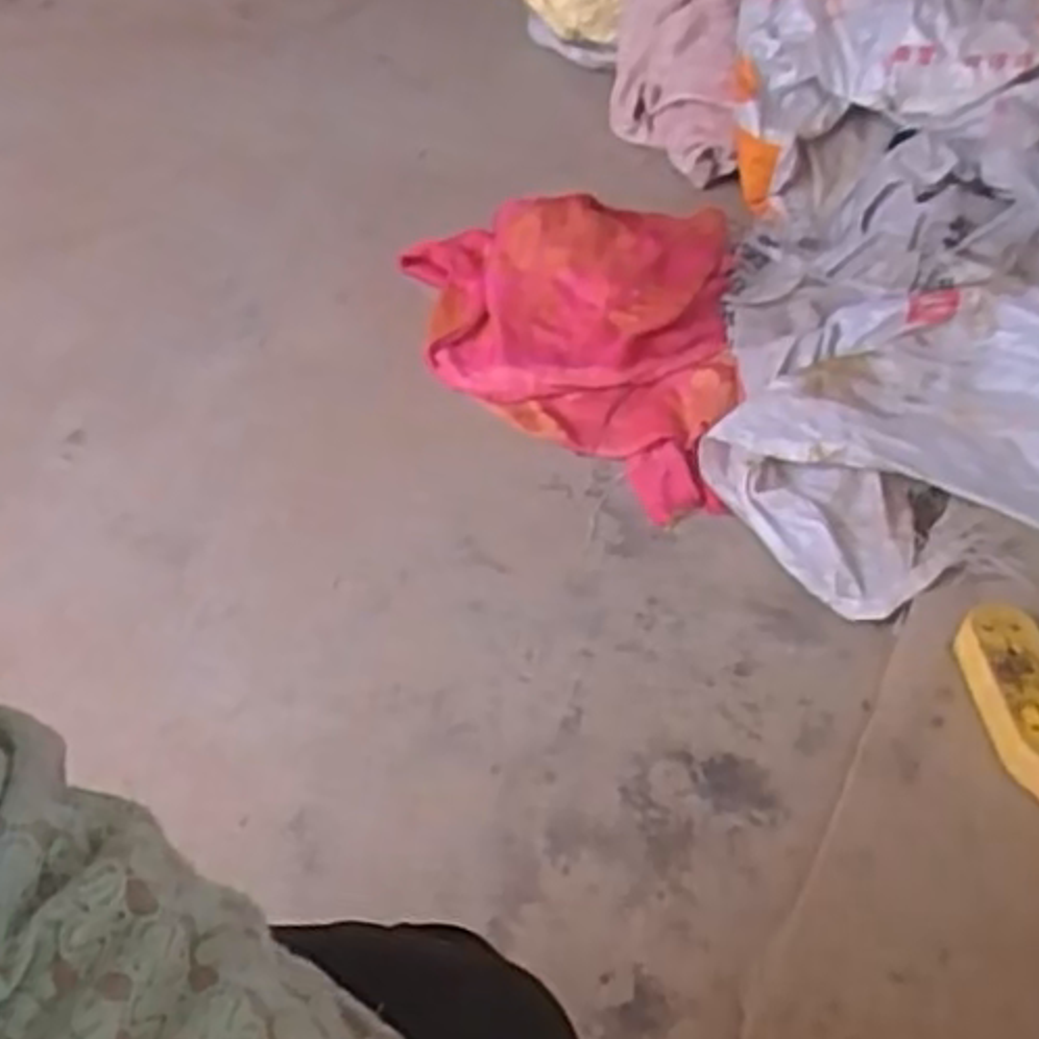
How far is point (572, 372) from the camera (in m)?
1.203
